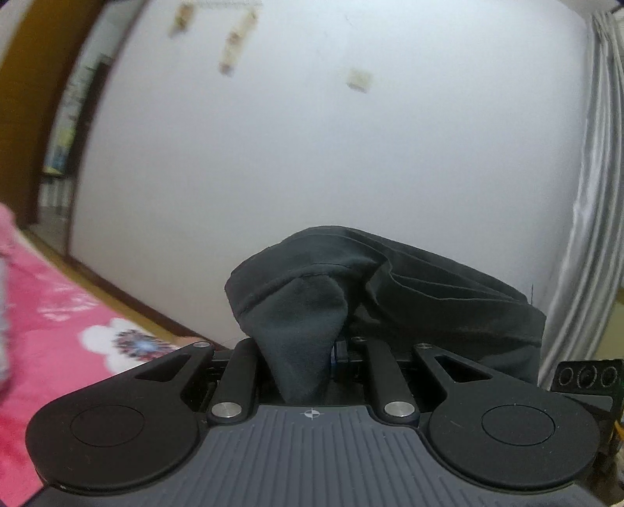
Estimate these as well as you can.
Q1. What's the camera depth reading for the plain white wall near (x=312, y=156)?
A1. 3.9 feet

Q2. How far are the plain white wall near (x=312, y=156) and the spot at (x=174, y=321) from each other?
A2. 3.6 feet

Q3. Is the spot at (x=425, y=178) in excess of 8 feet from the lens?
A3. no

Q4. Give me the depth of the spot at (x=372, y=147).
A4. 3.7 feet

